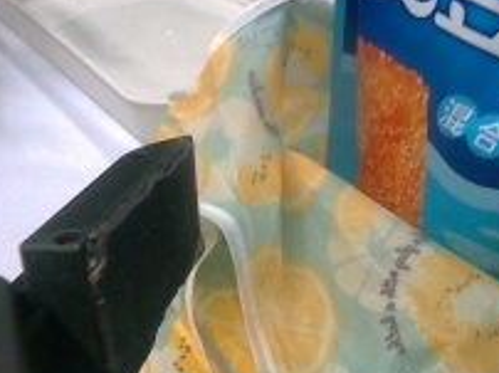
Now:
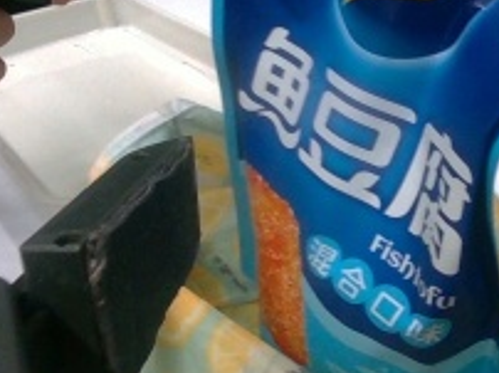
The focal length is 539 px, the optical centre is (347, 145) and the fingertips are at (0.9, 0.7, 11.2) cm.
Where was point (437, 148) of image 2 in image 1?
out of view
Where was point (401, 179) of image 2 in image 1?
out of view
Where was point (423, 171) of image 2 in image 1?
out of view
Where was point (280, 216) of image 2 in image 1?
[404, 88]
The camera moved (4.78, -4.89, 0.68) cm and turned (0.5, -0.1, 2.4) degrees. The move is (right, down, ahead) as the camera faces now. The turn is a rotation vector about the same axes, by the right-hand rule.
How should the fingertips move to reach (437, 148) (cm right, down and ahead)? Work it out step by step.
In image 1: out of view, so can't triangulate
Estimated depth ≈ 15.3 cm
Right of the camera = (x - centre x) · depth / focal length = (437 - 347) · 15.3 / 539 = 2.6 cm
Down from the camera = (y - centre y) · depth / focal length = (148 - 145) · 15.3 / 539 = 0.1 cm
Offset = (right, down, depth) - fingertips = (2.6, 0.1, 15.3) - (0.9, 0.7, 11.2) = (1.7, -0.6, 4.1) cm
Would the fingertips close on that exact spot? no
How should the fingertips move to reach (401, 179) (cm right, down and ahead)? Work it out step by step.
In image 1: out of view, so can't triangulate
Estimated depth ≈ 17.0 cm
Right of the camera = (x - centre x) · depth / focal length = (401 - 347) · 17.0 / 539 = 1.7 cm
Down from the camera = (y - centre y) · depth / focal length = (179 - 145) · 17.0 / 539 = 1.1 cm
Offset = (right, down, depth) - fingertips = (1.7, 1.1, 17.0) - (0.9, 0.7, 11.2) = (0.8, 0.4, 5.8) cm
Would the fingertips close on that exact spot? no
